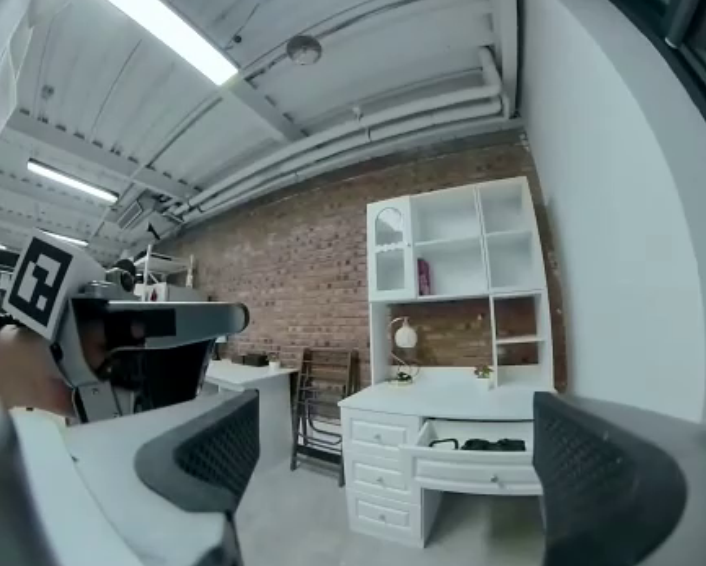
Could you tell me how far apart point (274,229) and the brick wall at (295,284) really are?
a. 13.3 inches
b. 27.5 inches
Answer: b
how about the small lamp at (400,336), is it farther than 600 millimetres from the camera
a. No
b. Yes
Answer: b
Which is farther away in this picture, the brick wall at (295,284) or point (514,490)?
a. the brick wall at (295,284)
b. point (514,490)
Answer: a
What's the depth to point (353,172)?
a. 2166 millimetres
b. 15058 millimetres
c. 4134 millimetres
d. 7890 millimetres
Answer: a
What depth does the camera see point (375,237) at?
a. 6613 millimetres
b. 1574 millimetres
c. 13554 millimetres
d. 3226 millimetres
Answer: b
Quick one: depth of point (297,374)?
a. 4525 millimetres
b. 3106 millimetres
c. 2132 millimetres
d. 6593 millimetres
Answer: c
